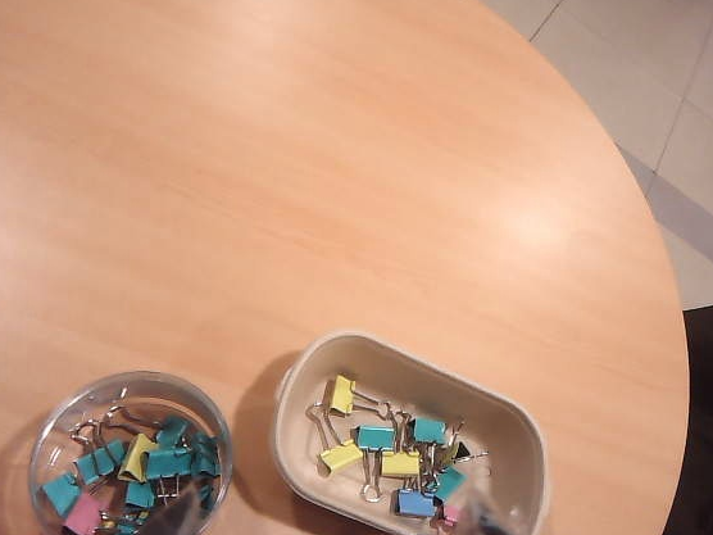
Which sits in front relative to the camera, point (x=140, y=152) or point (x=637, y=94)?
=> point (x=140, y=152)
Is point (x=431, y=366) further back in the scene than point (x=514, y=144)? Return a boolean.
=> false
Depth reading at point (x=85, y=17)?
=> approximately 51.7 cm
